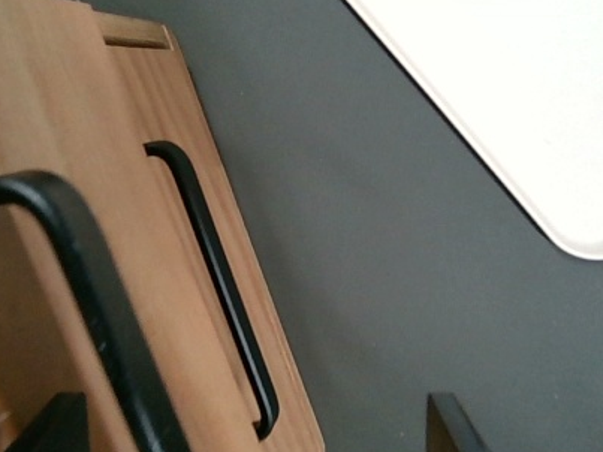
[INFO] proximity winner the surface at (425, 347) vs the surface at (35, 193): The surface at (35, 193).
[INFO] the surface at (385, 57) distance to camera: 38 centimeters.
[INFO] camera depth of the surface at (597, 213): 37 centimeters.
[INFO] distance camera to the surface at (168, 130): 34 centimeters.
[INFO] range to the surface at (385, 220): 41 centimeters.
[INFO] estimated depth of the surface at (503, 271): 40 centimeters.
